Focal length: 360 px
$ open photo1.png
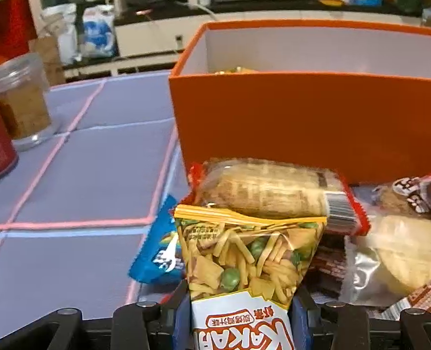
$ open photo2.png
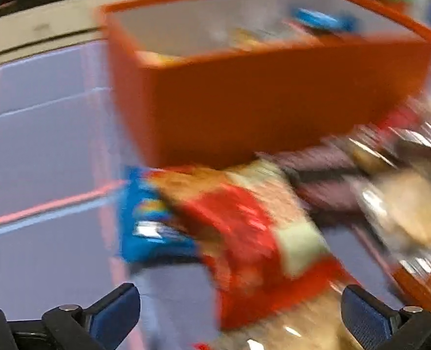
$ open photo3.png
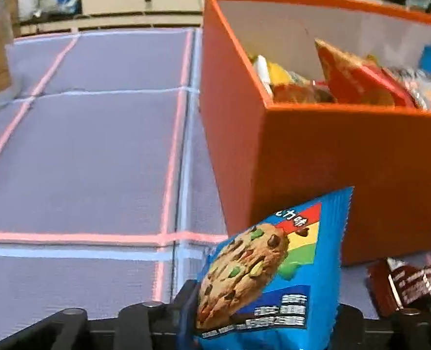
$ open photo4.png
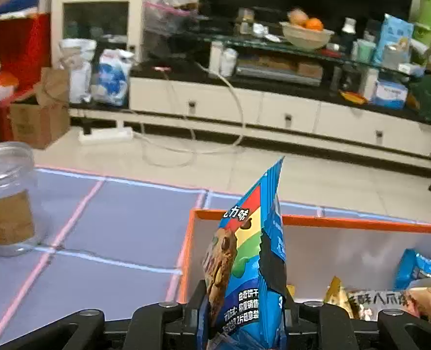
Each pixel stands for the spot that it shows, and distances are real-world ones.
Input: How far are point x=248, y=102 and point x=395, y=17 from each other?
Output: About 76.6 cm apart.
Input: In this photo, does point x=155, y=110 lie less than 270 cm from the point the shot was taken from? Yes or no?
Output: yes
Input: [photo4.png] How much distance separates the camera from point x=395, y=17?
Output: That's 134.4 cm.
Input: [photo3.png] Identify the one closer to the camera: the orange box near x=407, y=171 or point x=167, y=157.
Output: The orange box near x=407, y=171, it seems.
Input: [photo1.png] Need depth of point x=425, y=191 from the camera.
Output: The camera is 21.3 cm from point x=425, y=191.
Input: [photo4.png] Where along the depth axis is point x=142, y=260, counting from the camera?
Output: Close to 37.5 cm.
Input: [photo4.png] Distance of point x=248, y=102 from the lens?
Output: It's roughly 148.6 cm from the lens.
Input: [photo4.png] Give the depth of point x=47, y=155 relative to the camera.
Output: 139.6 cm, roughly.
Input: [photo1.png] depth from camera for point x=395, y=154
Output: 26.6 cm from the camera.
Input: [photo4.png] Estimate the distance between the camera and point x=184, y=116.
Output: The camera is 154.5 cm from point x=184, y=116.
